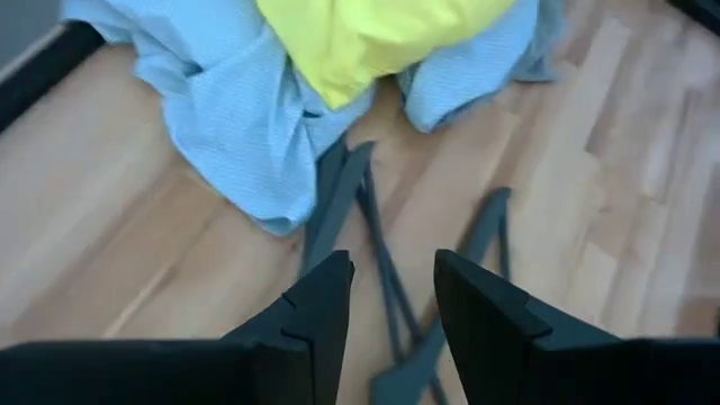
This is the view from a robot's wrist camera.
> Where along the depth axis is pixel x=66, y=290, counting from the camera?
29.7 centimetres
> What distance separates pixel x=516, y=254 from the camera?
39.2 centimetres
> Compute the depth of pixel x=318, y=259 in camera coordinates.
34.3 centimetres
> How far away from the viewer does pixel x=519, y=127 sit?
43.5 centimetres
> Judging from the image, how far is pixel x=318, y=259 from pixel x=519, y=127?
28.5 centimetres
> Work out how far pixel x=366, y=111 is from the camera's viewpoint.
39.5 centimetres
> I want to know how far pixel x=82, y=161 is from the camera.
32.4 centimetres
